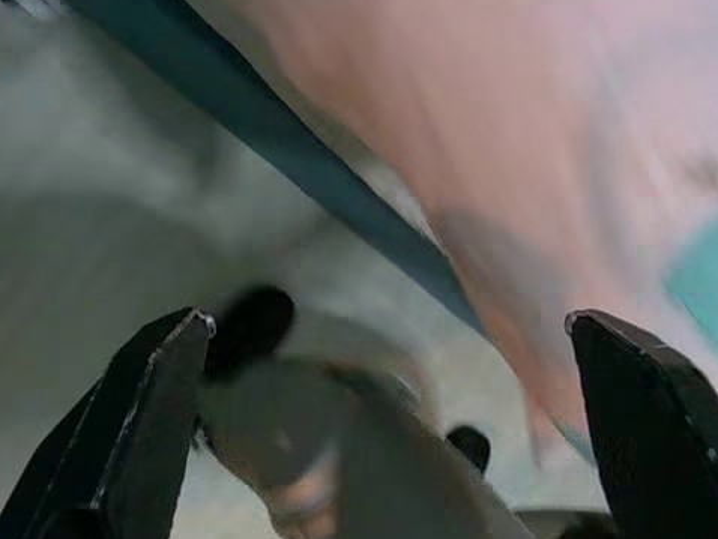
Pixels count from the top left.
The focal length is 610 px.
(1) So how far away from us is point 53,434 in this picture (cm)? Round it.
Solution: 7
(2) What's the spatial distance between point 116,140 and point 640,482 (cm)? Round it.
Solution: 64
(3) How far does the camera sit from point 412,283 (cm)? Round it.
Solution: 72
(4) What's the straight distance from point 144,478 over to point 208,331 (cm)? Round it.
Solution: 4
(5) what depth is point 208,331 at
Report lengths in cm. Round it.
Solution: 11
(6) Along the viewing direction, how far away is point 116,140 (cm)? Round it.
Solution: 63
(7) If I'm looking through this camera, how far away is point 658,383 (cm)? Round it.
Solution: 8
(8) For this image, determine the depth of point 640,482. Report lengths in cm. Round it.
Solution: 9
